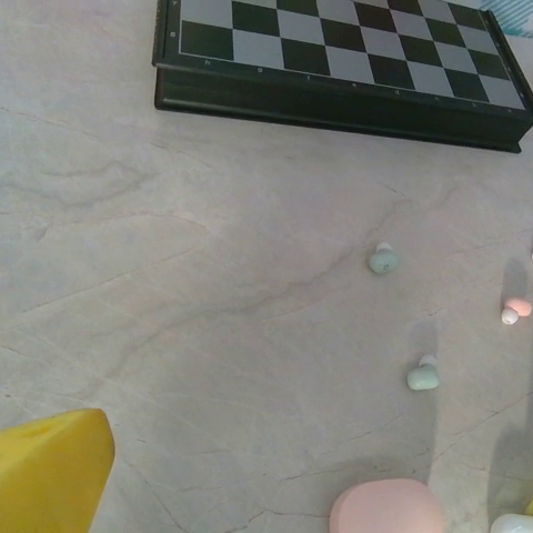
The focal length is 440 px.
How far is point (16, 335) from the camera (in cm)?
23.9
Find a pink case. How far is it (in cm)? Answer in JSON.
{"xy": [388, 509], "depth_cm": 22.6}
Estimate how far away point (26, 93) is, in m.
0.317
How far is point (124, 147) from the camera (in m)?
0.319
